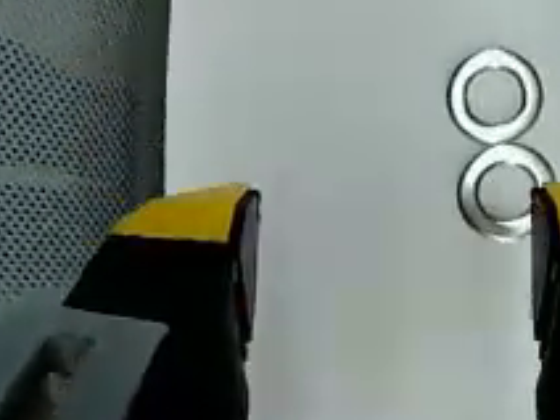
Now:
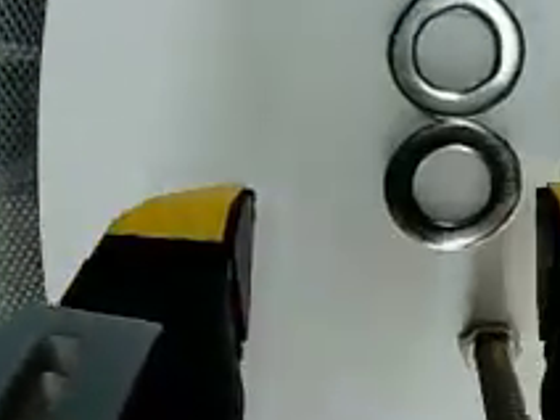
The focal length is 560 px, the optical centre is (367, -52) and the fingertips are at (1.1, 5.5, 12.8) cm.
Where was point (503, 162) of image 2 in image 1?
[540, 169]
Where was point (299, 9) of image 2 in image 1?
[373, 82]
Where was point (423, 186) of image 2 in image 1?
[485, 194]
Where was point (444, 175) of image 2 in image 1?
[500, 184]
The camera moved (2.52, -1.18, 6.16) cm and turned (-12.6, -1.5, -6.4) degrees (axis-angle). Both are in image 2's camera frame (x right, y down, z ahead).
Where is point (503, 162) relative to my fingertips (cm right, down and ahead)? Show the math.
Match in image 1: (540, 169)
Lens distortion: too large to triangulate
Estimated depth ≈ 13.9 cm
Right of the camera ≈ 3.6 cm
Down from the camera ≈ 5.7 cm
Offset = (right, down, depth) - fingertips = (3.6, 5.7, 13.9) - (1.1, 5.5, 12.8) = (2.5, 0.2, 1.1) cm
Between the fingers? maybe
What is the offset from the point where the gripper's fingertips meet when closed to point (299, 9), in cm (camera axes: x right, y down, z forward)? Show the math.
Match in image 1: (373, 82)
Lens distortion: small
Corrected for the turn = (373, 82) rotated by (12.6, 1.5, 6.4) degrees = (380, -43)
Disparity in x = 380 - 299 = 81 px
Pixels from centre = 380 - 367 = 13 px
Depth = (focal length · move right - pixels from centre · move ahead) / disparity = (560 · 2.52 - 13 · 6.16) / 81 = (1411.2 - 80.08) / 81 = 1331.12 / 81 = 16.4 cm
Right of the camera = (x - centre x) · depth / focal length = (299 - 367) · 16.4 / 560 = -2.0 cm
Down from the camera = (y - centre y) · depth / focal length = (9 - (-52)) · 16.4 / 560 = 1.8 cm
Offset = (right, down, depth) - fingertips = (-2.0, 1.8, 16.4) - (1.1, 5.5, 12.8) = (-3.1, -3.7, 3.6) cm
Between the fingers? no
